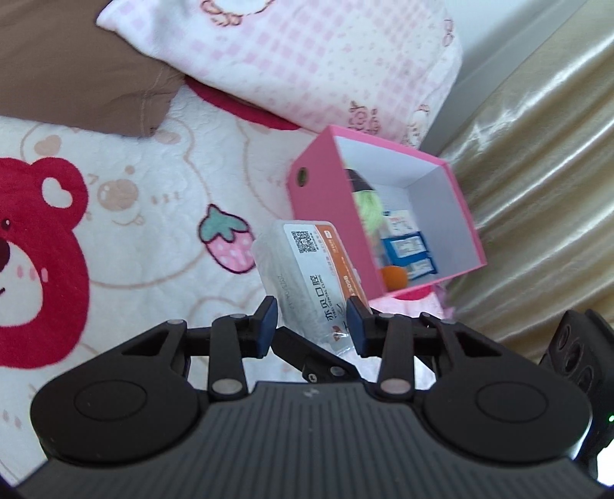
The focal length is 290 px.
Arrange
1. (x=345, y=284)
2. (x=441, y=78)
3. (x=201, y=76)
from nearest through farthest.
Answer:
(x=345, y=284) → (x=201, y=76) → (x=441, y=78)

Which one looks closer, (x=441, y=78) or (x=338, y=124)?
(x=338, y=124)

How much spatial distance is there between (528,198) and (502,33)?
55.1cm

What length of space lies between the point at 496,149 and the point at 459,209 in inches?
14.90

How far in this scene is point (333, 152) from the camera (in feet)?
1.01

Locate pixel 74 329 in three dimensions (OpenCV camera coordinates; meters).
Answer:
(-0.205, 0.081, 0.177)

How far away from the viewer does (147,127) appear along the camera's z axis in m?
0.28

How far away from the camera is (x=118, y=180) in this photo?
0.25 m

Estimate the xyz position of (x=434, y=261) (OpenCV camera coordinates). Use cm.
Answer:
(23.1, 4.5, 49.5)

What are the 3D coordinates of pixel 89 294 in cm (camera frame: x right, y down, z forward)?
(-19.8, 5.2, 19.9)

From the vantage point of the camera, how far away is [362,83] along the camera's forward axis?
0.42 m

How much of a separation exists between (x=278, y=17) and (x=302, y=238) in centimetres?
27.9

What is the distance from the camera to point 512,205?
62.6cm

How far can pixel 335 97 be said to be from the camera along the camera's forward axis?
41.4 cm

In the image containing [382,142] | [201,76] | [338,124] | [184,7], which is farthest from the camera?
[338,124]

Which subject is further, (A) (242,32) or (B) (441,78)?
(B) (441,78)

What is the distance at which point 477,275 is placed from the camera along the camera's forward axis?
0.72m

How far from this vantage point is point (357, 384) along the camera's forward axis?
0.06 metres

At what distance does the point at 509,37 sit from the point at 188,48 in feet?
3.21

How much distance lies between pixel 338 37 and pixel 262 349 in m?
0.42

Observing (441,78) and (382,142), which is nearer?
(382,142)

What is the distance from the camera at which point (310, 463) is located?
0.04 metres

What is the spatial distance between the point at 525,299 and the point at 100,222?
862mm
